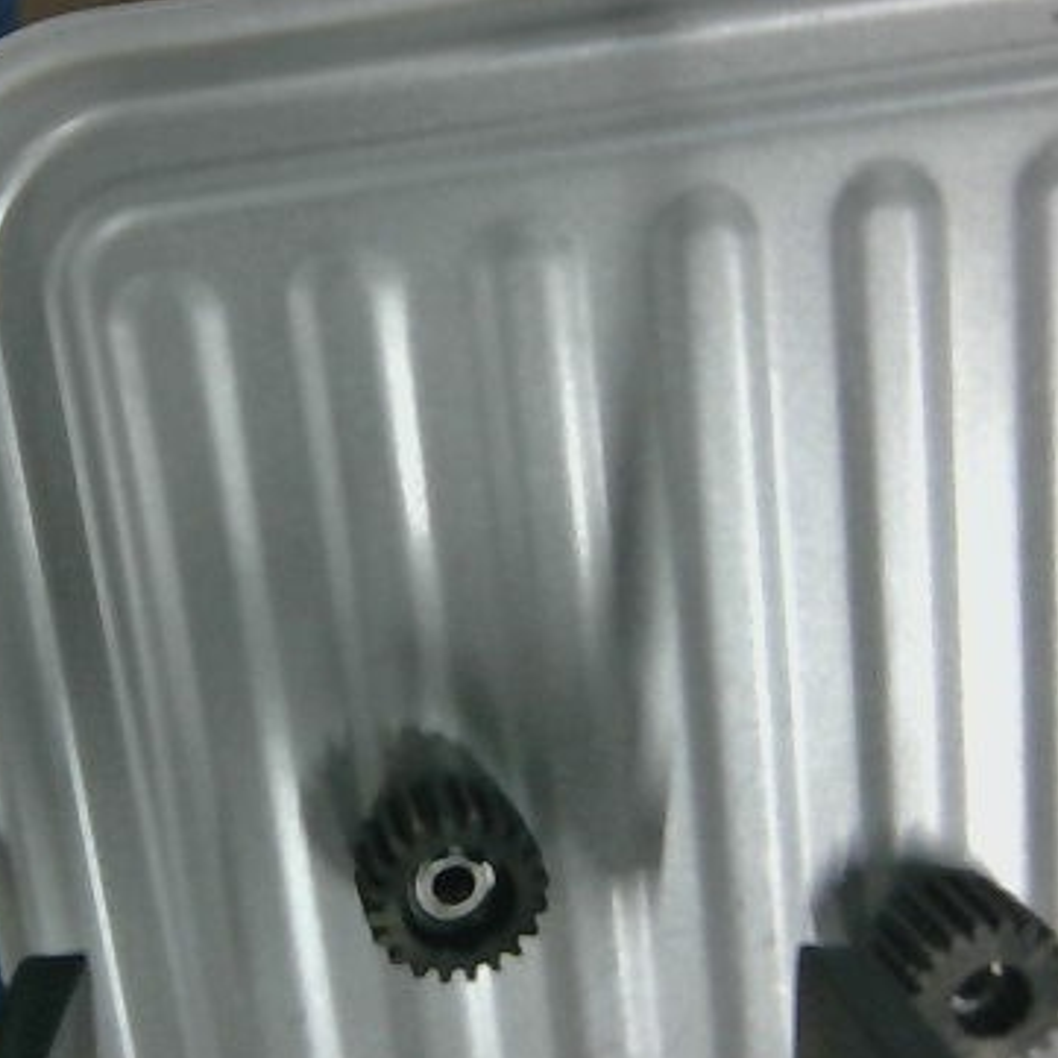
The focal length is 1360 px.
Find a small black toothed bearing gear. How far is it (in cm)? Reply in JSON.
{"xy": [452, 871], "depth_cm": 16.2}
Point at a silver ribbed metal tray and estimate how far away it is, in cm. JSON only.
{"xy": [678, 361], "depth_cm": 15.6}
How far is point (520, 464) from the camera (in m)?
0.16
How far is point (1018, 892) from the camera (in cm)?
17.1
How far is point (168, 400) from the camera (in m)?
0.16
